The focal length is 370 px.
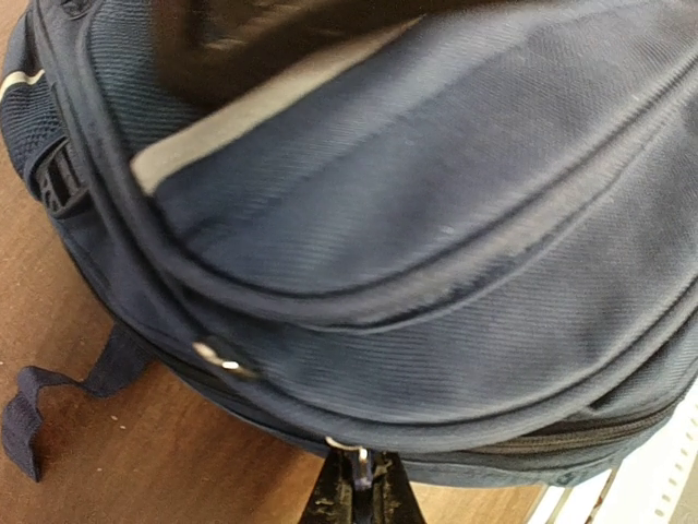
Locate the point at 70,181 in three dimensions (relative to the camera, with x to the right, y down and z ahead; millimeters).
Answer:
(-115, -36, 112)

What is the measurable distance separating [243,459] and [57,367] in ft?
0.335

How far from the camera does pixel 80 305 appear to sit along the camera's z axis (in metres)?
0.141

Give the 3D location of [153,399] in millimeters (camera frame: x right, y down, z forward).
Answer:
(-90, 55, 137)

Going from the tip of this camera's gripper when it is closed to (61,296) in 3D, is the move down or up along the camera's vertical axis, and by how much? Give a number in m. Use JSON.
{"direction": "up", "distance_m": 0.041}

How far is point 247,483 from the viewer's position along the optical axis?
0.443ft

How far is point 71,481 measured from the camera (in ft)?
0.392

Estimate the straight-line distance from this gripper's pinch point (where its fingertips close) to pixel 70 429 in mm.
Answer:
143

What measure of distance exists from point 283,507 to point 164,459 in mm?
56

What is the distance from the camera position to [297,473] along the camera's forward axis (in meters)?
0.139

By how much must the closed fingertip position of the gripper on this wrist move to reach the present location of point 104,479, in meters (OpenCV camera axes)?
(-0.119, 0.043, 0.030)

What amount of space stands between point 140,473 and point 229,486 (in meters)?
0.043

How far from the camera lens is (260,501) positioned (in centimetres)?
13.4

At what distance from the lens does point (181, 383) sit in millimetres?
141

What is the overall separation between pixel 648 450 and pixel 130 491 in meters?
0.285

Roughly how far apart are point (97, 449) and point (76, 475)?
0.071 feet

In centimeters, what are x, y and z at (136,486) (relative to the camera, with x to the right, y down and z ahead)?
(-10.0, 9.7, 12.6)

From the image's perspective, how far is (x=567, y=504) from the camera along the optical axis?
5.85 inches

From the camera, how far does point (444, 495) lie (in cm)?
14.4

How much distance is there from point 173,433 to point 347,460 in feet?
0.325

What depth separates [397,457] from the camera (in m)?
0.084
